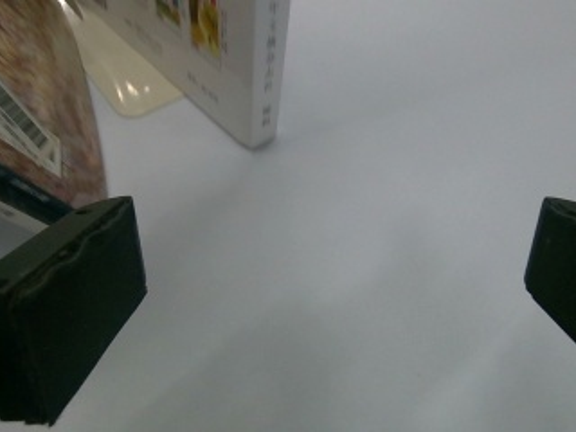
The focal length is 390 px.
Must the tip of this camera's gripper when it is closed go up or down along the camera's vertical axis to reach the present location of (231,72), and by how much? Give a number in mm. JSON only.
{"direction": "up", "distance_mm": 67}

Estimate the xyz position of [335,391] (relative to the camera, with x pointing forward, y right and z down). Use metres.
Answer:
(0.128, 0.016, 0.058)

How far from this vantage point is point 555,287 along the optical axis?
79 millimetres

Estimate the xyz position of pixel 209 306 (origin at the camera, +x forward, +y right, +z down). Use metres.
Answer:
(0.146, -0.029, 0.034)

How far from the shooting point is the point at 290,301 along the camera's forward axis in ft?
0.48

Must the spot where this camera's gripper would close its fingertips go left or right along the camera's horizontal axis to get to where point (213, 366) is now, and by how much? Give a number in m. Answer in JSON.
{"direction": "left", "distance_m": 0.041}

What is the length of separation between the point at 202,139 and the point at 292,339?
106mm

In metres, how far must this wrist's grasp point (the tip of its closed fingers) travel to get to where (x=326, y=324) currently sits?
0.04

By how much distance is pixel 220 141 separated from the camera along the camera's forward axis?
19.2 cm

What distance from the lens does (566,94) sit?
205 millimetres

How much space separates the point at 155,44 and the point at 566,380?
23.4 centimetres

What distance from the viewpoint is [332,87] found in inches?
8.29

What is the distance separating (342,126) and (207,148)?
6.7cm

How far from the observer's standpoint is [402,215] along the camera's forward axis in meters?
0.17

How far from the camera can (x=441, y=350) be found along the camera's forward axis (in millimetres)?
134

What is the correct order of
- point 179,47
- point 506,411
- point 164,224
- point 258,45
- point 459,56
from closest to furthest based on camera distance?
point 506,411, point 258,45, point 164,224, point 179,47, point 459,56

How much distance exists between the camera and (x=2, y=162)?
0.400 ft

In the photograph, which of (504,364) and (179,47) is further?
(179,47)

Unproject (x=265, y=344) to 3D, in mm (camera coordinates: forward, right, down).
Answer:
(138, -8, 45)

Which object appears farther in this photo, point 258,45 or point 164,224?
point 164,224

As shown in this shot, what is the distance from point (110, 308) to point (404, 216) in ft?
0.40

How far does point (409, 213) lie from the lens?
0.543ft

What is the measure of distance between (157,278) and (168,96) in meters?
0.10

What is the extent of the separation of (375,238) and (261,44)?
8.7 cm

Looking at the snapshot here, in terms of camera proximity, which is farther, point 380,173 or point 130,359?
point 380,173

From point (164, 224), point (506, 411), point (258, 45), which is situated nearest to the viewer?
point (506, 411)

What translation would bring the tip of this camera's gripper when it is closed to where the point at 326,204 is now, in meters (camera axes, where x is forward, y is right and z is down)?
(0.057, 0.001, -0.012)
